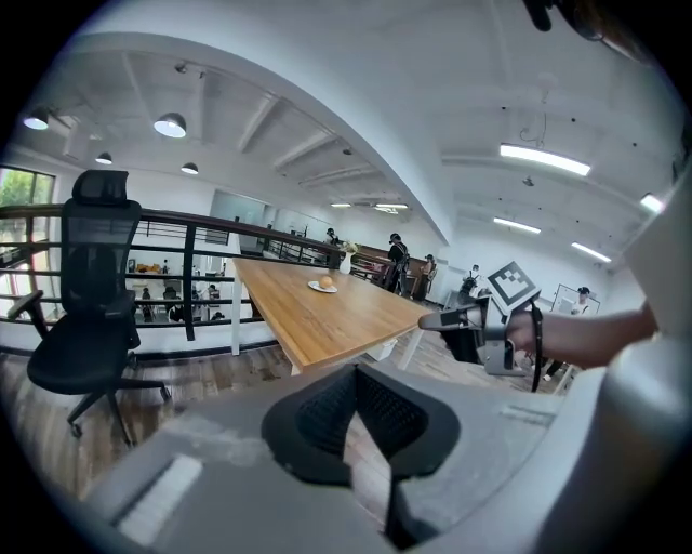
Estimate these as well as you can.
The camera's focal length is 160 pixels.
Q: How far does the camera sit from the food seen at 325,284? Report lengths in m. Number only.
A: 0.8
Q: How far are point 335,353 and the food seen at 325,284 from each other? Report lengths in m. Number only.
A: 0.5
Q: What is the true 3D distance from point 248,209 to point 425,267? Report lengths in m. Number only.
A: 6.9
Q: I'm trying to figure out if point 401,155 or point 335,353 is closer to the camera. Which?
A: point 335,353
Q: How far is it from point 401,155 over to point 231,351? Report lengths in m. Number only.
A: 2.9
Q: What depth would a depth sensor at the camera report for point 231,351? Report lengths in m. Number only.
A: 1.1
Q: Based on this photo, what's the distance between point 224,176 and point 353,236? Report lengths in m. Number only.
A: 5.3
